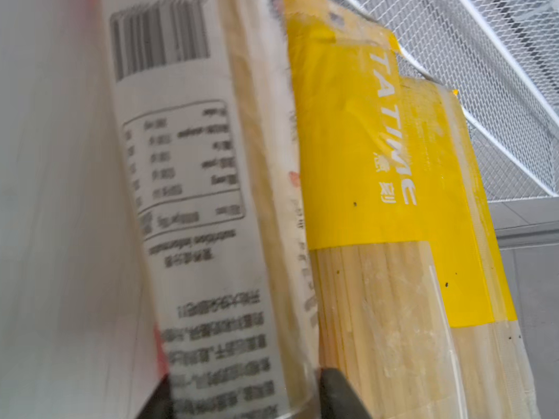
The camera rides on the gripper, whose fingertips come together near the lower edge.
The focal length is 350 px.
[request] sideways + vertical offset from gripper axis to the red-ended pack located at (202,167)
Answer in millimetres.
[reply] It's 10 mm to the left and 58 mm up in the gripper's frame.
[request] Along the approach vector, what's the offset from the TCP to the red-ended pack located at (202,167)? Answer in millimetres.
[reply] 10 mm in the pointing direction.
